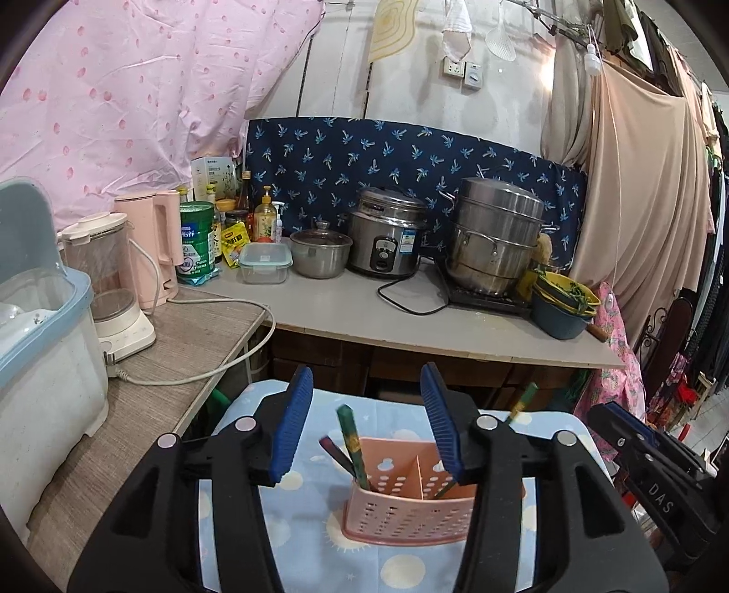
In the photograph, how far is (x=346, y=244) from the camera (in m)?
0.795

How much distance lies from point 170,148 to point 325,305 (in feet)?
2.101

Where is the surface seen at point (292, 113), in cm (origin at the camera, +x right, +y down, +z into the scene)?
(-31.0, -77.2, 98.3)

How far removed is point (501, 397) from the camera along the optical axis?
808 millimetres

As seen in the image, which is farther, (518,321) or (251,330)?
(518,321)

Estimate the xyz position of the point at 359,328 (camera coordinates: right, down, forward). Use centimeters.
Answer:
(-1.3, 7.1, 60.6)

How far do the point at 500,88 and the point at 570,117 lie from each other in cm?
33.4

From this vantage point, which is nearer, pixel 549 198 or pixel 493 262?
pixel 493 262

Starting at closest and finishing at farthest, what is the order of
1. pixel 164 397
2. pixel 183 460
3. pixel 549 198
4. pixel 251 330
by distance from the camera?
1. pixel 183 460
2. pixel 164 397
3. pixel 251 330
4. pixel 549 198

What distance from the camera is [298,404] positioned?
9.8 cm

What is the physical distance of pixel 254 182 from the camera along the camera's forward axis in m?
1.027

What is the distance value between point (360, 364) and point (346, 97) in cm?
102.7

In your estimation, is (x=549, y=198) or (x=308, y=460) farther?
(x=549, y=198)

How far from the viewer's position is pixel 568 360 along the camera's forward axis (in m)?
0.584

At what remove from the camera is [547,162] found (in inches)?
34.73

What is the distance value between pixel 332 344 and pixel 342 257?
0.253m

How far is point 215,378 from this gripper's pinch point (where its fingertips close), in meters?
0.338

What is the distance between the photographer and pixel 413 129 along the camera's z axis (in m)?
0.897

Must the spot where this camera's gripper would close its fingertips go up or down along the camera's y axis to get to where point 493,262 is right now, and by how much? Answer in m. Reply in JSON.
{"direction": "up", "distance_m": 0.124}

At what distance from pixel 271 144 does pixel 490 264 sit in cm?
92.4

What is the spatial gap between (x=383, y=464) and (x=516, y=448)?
0.729 ft

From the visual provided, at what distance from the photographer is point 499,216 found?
0.670 meters

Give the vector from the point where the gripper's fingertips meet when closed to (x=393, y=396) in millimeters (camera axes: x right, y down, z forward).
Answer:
(107, 347, 882)

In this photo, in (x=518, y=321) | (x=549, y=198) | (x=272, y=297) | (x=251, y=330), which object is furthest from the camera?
(x=549, y=198)

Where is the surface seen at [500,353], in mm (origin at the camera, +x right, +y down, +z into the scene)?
(311, 133, 587)

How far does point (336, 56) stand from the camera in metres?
0.863

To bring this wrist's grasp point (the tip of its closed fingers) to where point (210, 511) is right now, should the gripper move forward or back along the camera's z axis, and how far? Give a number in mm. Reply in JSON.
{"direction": "forward", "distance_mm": 94}
